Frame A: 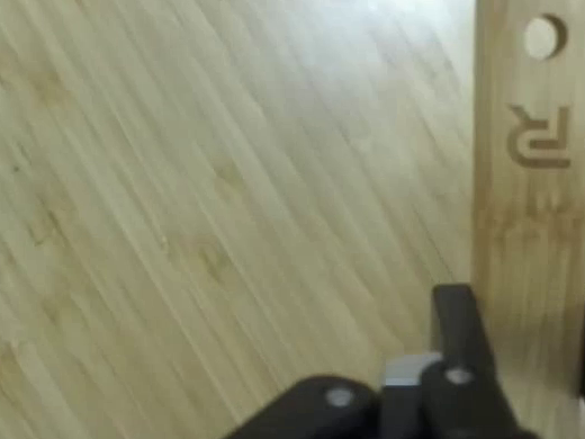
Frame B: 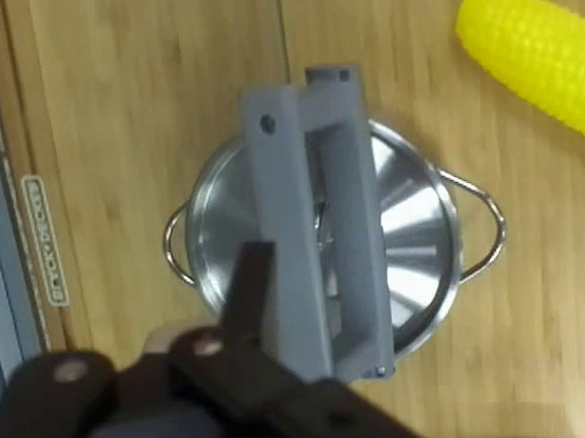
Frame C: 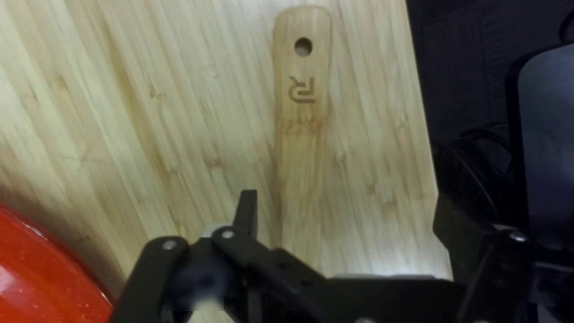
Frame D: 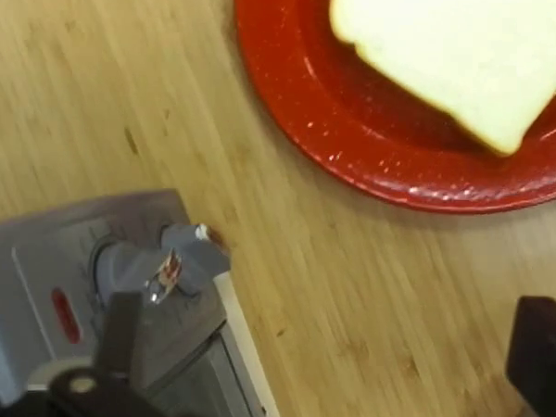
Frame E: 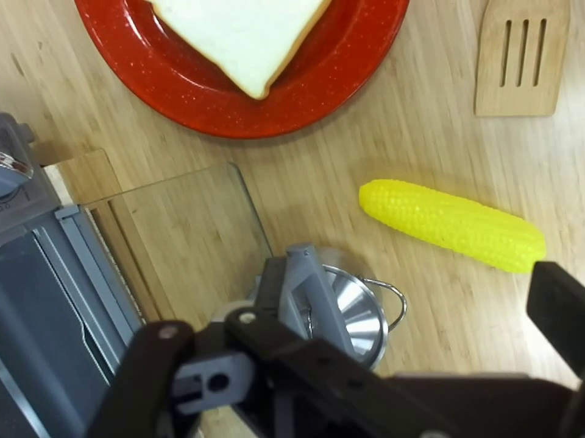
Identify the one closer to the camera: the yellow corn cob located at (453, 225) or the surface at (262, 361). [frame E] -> The surface at (262, 361)
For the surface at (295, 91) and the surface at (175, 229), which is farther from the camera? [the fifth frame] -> The surface at (175, 229)
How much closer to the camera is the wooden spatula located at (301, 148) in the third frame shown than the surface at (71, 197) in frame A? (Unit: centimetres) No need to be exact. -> 10 centimeters
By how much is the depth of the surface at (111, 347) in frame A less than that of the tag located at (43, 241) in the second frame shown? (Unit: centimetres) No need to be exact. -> 19 centimeters
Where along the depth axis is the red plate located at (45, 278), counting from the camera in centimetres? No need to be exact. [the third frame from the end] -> 17 centimeters
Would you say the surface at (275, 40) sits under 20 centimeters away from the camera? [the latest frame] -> No
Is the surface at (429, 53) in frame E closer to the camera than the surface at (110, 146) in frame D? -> Yes
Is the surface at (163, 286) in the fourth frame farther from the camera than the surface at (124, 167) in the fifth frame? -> No
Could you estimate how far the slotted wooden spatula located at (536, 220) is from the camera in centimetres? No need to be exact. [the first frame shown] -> 15 centimeters
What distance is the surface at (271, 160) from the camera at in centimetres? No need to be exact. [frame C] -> 16 centimeters
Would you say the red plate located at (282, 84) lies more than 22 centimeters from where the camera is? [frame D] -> Yes
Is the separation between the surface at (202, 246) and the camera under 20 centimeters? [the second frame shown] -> No
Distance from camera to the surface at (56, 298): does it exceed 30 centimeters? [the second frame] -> Yes
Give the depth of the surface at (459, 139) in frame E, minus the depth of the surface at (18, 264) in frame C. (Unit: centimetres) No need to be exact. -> 19 centimeters
